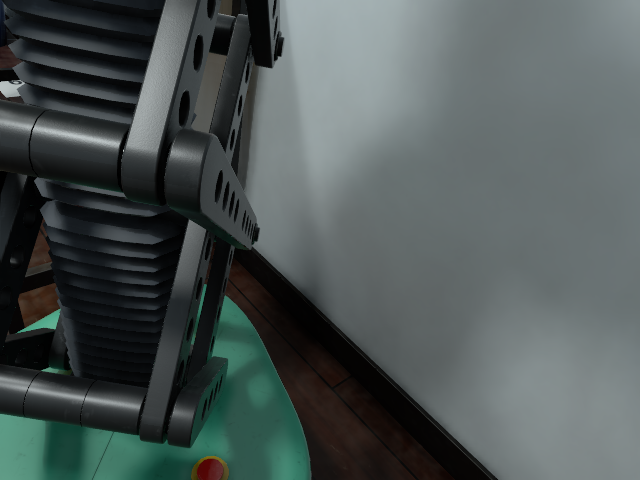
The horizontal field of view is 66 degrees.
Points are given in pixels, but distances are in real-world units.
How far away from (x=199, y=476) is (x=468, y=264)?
0.511 meters

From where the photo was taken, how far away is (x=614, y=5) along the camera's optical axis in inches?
21.85

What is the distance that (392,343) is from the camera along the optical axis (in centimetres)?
100.4

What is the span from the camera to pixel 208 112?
1.282 metres

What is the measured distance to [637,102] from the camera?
56.5 centimetres

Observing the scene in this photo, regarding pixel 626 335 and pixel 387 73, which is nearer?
pixel 626 335

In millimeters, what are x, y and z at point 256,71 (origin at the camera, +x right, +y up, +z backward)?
(-140, 373, -1080)

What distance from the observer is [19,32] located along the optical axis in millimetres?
376

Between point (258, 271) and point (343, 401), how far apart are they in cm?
41.9

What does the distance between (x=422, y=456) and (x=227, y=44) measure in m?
0.853

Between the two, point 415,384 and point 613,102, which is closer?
point 613,102

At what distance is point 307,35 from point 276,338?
67.6 centimetres

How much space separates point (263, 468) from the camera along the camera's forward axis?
0.647 m

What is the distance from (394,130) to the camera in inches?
33.11

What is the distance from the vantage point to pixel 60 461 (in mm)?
609

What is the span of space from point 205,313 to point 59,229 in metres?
0.237

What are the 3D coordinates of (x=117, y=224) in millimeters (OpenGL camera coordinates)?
(-202, 15, -488)

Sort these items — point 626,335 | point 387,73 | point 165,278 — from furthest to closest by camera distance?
1. point 387,73
2. point 626,335
3. point 165,278

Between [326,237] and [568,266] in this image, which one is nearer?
[568,266]

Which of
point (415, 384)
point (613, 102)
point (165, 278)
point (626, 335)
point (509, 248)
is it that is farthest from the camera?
point (415, 384)

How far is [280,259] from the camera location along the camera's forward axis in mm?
1228

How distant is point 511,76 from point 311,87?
0.416 metres

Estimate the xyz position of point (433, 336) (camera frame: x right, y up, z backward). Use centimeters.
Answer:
(21.2, -18.0, -91.2)
